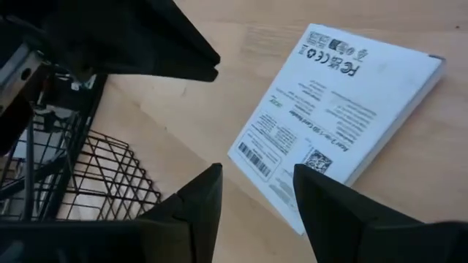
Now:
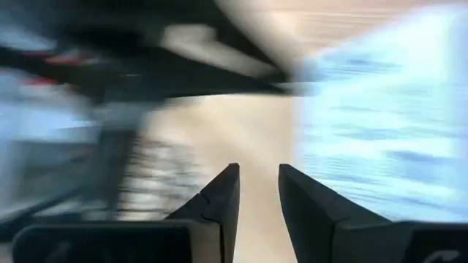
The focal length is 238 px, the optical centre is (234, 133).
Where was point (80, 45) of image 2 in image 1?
moved
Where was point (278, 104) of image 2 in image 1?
[211, 103]
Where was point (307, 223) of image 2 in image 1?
on the gripper
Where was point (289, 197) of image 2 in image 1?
on the gripper
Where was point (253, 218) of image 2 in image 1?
hidden
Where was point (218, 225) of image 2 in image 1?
on the gripper
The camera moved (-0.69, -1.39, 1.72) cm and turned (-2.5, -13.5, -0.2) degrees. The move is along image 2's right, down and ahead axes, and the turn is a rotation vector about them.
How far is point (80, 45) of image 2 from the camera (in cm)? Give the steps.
Match in image 1: it moved, so can't triangulate
Estimated depth: about 10.6 cm
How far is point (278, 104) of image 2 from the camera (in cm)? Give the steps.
Match in image 1: (211, 103)
Lens distortion: small
With the camera's turn undone = (211, 103) rotated by (2.5, 13.5, 0.2) degrees = (268, 92)
Disparity in y = 92 - 104 = -12 px
Pixels from centre = 92 - 133 = -41 px
Depth = (focal length * move down - pixels from centre * move ahead) / disparity = (238 * (-1.39) - (-41) * 1.72) / (-12) = (-330.82 - (-70.52)) / (-12) = -260.3 / (-12) = 21.7 cm
